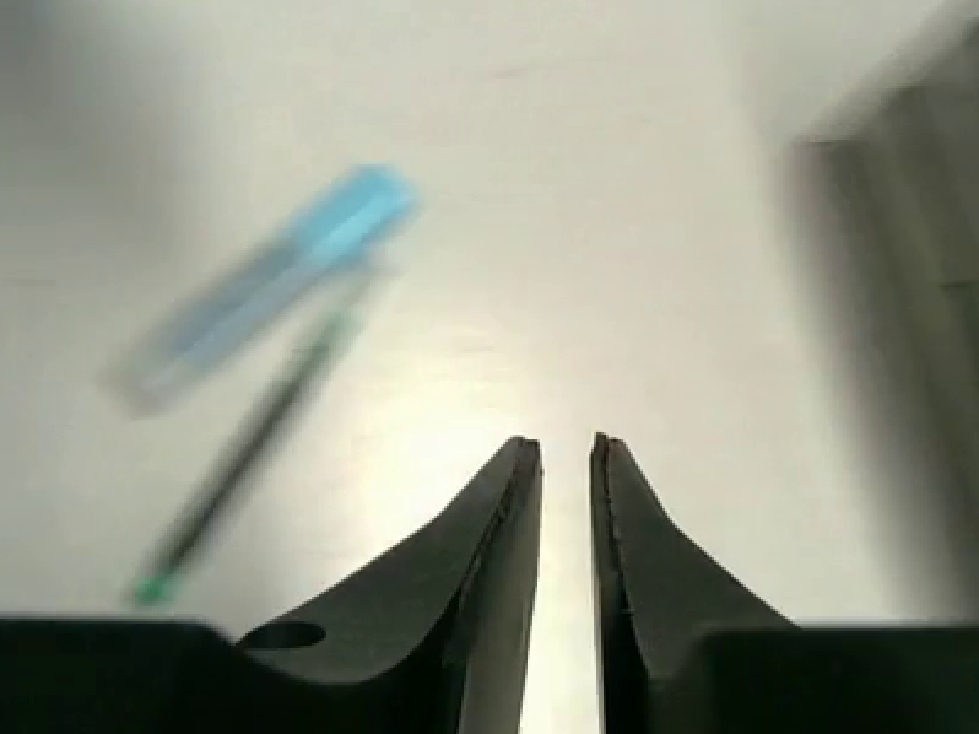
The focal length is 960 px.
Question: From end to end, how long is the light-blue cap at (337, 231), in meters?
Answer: Roughly 0.049 m.

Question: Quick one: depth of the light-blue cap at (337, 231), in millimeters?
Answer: Estimated at 356 mm.

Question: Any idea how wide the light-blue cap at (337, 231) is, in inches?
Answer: It's about 1.1 in across.

